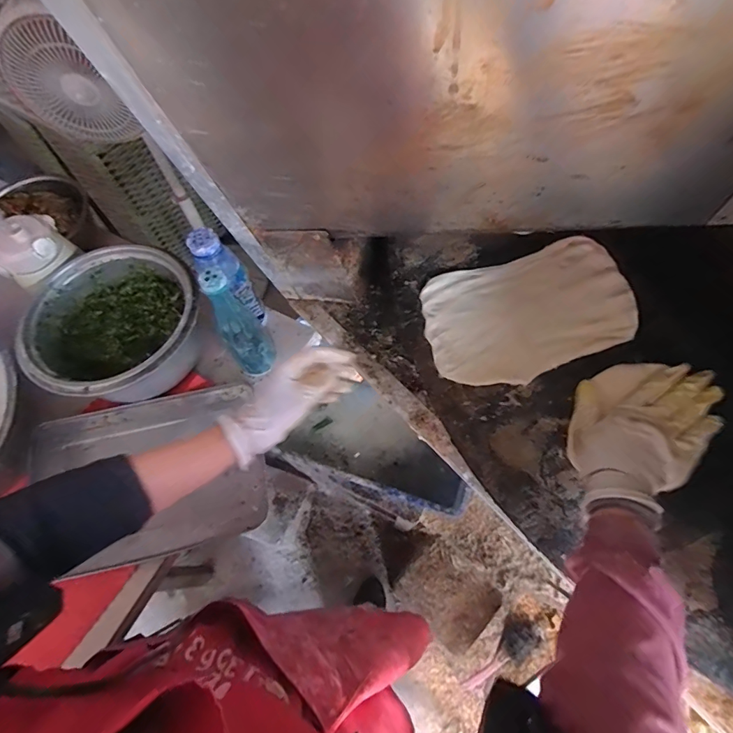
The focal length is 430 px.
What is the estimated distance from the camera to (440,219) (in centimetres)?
44.1

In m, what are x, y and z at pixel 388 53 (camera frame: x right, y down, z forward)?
(0.014, -0.203, 0.279)

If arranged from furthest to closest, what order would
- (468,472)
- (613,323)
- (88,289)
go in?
1. (88,289)
2. (468,472)
3. (613,323)

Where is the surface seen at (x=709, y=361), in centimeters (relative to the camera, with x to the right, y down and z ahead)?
(38.4, -0.5, 48.4)

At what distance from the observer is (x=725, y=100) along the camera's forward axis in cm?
30.2

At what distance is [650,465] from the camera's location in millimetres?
429

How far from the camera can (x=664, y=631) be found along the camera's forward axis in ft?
1.01

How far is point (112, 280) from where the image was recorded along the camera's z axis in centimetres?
71.7

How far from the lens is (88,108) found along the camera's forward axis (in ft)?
2.74

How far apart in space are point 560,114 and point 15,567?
19.98 inches

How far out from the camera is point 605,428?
44.4 centimetres

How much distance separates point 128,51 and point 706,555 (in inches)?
25.98

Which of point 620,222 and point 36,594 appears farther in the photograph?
point 620,222

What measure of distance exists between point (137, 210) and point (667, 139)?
1.53 metres

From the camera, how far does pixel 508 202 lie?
410 mm

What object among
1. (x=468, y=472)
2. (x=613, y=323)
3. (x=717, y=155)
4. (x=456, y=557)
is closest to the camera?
(x=717, y=155)

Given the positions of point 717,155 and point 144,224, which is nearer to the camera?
point 717,155

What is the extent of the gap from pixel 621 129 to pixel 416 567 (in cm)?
104.4

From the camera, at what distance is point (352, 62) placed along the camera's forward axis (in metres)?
0.29

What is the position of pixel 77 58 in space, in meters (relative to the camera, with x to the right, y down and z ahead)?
(-0.506, -0.539, 0.754)

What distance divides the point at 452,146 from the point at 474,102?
0.131 feet

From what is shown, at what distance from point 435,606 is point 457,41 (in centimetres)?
114.6
